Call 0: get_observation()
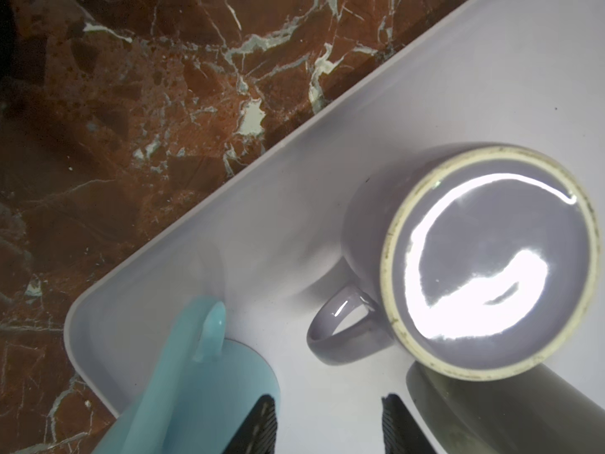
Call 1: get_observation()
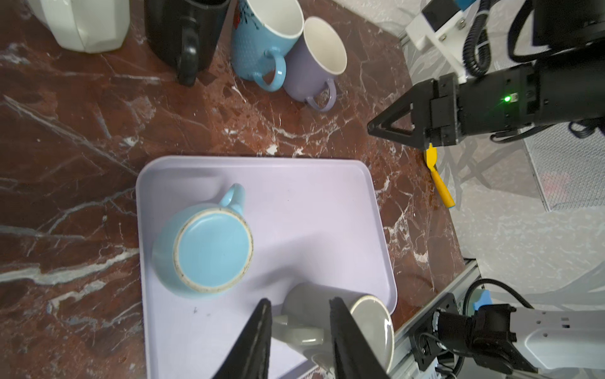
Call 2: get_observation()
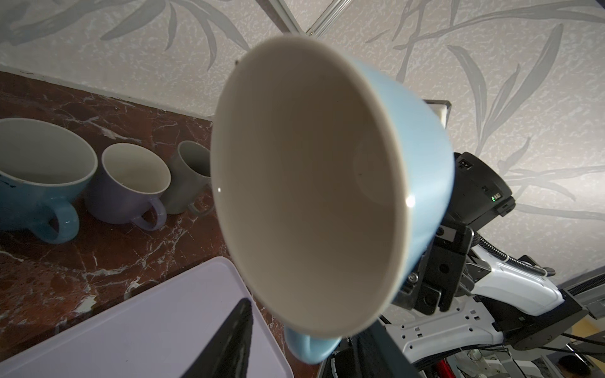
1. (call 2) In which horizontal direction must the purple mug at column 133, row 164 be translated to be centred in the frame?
right
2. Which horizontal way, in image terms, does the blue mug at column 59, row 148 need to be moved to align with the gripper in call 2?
right
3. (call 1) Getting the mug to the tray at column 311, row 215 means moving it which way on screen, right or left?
right
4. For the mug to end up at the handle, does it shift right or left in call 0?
left
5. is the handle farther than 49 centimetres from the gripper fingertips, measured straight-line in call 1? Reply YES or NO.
NO
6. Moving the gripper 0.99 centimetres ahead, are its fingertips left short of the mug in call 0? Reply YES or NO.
YES
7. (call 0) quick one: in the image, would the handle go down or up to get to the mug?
up
